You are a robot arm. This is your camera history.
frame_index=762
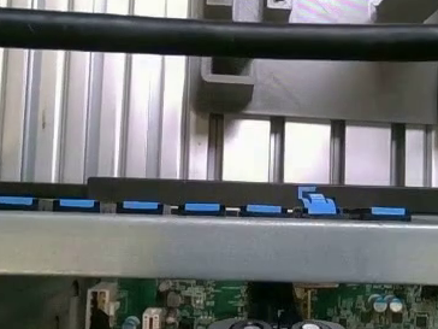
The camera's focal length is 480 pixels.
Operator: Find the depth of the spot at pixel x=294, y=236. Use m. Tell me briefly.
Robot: Somewhere near 0.131 metres.
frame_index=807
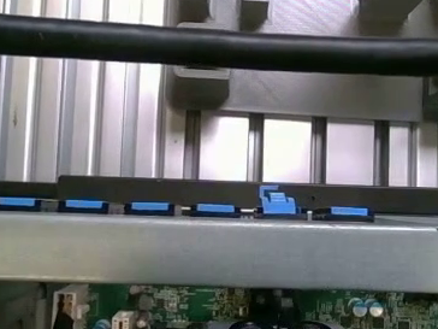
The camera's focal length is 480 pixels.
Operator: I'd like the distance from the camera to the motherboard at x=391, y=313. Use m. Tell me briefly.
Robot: It's 0.266 metres away.
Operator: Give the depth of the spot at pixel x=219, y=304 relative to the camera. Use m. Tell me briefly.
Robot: 0.271 metres or so.
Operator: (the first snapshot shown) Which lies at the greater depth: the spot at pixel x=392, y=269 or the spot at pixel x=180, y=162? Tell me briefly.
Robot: That's the spot at pixel x=180, y=162.
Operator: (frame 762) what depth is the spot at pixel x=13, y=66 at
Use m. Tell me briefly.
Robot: Somewhere near 0.313 metres.
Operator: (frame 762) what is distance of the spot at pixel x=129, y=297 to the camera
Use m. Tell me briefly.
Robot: Estimated at 0.282 metres.
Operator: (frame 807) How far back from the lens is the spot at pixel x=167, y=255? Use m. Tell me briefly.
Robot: The depth is 0.121 metres.
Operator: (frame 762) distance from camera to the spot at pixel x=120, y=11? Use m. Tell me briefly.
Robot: Looks like 0.315 metres.
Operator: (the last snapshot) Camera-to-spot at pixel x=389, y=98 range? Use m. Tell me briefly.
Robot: 0.293 metres, roughly.
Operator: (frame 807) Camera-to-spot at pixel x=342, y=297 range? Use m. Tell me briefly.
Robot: It's roughly 0.268 metres from the lens.
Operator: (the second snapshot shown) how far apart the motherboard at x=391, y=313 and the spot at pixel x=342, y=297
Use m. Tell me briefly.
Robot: Just about 0.030 metres.
